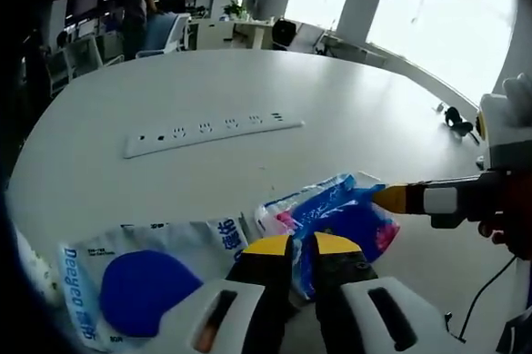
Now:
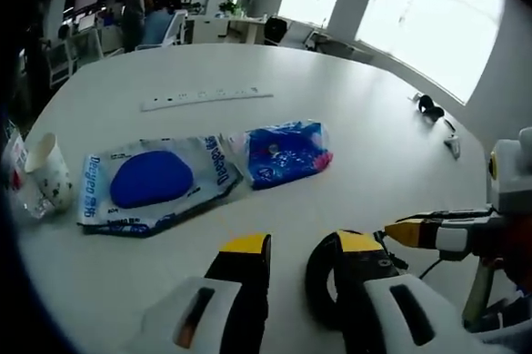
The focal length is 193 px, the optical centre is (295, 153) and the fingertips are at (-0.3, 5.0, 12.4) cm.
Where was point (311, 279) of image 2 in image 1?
out of view
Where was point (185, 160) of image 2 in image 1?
[190, 264]
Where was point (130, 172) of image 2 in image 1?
[119, 280]
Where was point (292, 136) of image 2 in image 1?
[350, 212]
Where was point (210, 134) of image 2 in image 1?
[226, 216]
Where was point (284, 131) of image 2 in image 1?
[338, 205]
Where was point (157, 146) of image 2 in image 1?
[147, 238]
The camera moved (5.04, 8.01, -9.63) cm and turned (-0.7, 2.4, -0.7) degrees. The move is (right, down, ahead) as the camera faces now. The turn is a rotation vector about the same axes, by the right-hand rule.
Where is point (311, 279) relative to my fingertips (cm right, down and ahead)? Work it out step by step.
In image 1: out of view, so can't triangulate
Estimated depth ≈ 15.2 cm
Right of the camera ≈ 1.5 cm
Down from the camera ≈ 11.7 cm
From the fingertips = (right, down, depth) − fingertips = (1.5, 11.7, 15.2) − (-0.3, 5.0, 12.4) = (1.8, 6.7, 2.8) cm
Between the fingers? no
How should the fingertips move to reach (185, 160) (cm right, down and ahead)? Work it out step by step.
In image 1: (190, 264)
Lens distortion: too large to triangulate
Estimated depth ≈ 21.4 cm
Right of the camera ≈ -13.8 cm
Down from the camera ≈ 0.8 cm
From the fingertips = (right, down, depth) − fingertips = (-13.8, 0.8, 21.4) − (-0.3, 5.0, 12.4) = (-13.5, -4.2, 9.0) cm
Between the fingers? no
